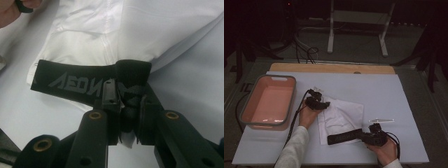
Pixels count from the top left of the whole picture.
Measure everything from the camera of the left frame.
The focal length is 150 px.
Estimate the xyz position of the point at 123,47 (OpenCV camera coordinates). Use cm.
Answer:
(1.0, -3.1, 12.8)

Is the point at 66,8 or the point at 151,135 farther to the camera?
the point at 66,8

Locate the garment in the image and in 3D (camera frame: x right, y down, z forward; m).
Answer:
(136, 28), at (0.022, -0.049, 0.135)

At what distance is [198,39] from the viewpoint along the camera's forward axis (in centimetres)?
11.9

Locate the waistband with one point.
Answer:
(69, 82)

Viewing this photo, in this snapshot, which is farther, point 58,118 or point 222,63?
point 58,118

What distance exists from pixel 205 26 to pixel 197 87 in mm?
48

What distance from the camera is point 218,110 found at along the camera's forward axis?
4.51 inches

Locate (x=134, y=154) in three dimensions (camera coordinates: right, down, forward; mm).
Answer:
(19, 60, 129)

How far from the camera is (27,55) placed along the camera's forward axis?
233 mm

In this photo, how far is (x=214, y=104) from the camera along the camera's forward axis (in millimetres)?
117

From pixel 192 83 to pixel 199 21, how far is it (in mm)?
48

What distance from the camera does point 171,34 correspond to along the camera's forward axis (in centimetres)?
11.4

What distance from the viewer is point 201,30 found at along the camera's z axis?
0.377 feet

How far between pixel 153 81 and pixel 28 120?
158mm

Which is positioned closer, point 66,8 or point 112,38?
point 112,38

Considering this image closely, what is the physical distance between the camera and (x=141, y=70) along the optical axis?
0.09m

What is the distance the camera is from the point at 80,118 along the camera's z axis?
16.0 centimetres

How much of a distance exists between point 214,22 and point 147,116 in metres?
0.10
